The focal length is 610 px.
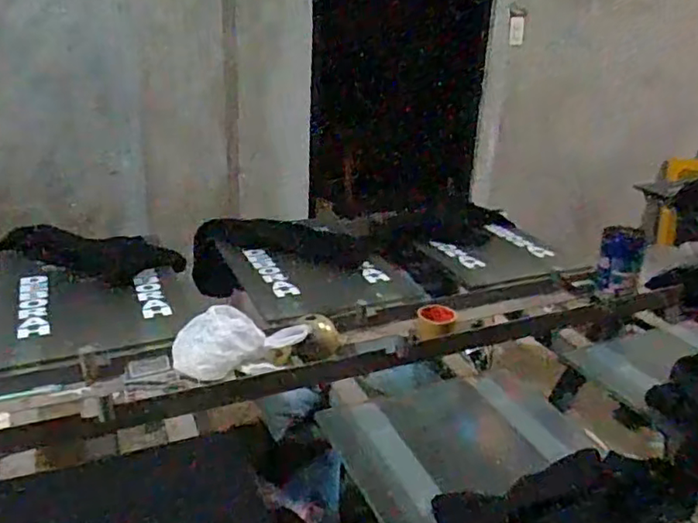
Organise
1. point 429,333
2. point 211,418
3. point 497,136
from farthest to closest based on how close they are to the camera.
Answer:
point 497,136 → point 429,333 → point 211,418

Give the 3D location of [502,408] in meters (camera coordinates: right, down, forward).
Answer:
(0.298, 0.285, 1.177)

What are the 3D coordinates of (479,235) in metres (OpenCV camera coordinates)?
(0.385, -0.077, 1.790)

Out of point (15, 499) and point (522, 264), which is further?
point (522, 264)

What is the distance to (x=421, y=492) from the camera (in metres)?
0.903

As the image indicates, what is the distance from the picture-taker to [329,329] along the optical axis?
1191 mm

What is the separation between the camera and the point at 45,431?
989 mm

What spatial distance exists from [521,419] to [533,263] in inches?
25.98

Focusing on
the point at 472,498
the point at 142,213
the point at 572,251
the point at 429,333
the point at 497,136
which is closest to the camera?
the point at 472,498

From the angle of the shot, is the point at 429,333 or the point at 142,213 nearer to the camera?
the point at 429,333

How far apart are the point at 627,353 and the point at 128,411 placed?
106.3cm

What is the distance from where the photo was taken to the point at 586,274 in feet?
5.091

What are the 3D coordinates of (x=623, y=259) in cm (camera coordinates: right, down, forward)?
(66.5, -0.5, 146.7)

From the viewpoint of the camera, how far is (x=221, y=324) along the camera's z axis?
3.702 feet

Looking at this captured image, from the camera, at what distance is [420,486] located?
35.95 inches

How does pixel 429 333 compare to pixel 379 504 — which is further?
pixel 429 333

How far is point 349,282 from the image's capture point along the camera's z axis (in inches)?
64.31

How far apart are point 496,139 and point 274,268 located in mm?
988

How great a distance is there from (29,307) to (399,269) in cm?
91.0

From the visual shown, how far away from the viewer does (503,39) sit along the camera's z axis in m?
2.117

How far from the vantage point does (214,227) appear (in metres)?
1.828

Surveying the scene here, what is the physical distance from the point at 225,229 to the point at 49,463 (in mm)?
929

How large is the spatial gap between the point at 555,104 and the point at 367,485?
1397 mm
